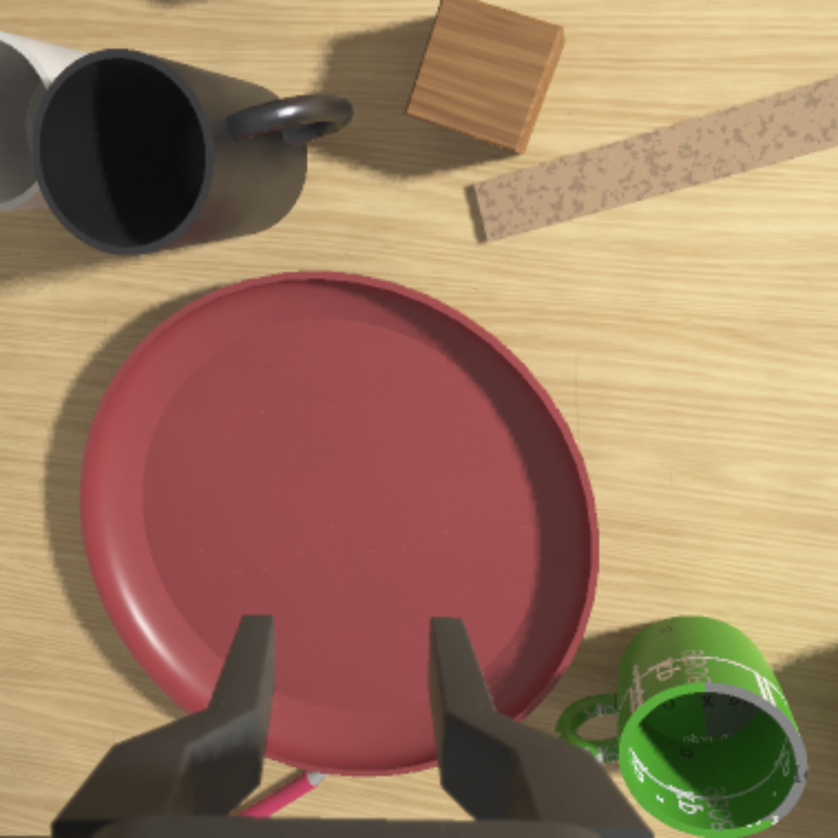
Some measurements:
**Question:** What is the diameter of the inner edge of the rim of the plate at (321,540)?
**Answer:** About 247 millimeters.

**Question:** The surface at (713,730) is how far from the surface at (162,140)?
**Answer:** About 377 millimeters.

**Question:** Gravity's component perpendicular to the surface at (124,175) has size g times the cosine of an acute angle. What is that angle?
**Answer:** About 90 deg.

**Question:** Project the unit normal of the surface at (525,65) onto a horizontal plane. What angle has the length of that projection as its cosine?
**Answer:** About 90 deg.

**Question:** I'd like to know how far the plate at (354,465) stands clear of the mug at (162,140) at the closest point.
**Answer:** About 19 millimeters.

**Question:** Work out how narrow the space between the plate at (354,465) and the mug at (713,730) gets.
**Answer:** About 10 millimeters.

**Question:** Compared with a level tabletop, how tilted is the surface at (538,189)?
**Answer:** About 0 deg.

